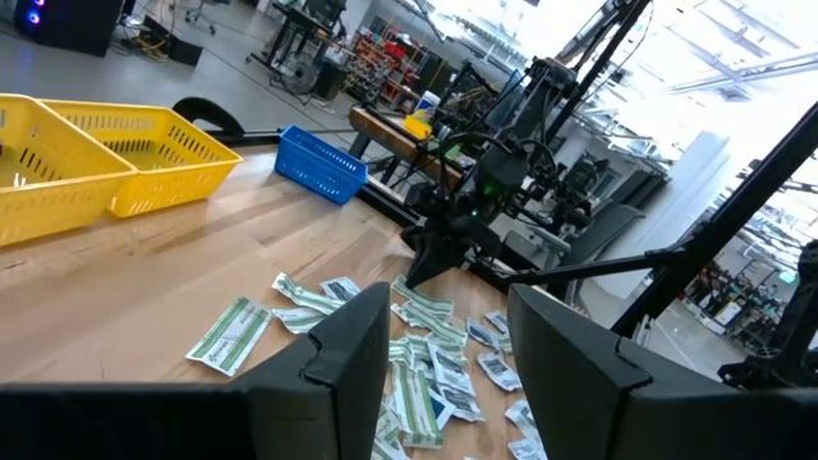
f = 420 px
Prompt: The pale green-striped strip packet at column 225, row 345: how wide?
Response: 3.4 centimetres

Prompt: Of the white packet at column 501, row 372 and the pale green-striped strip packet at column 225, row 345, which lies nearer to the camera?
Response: the pale green-striped strip packet

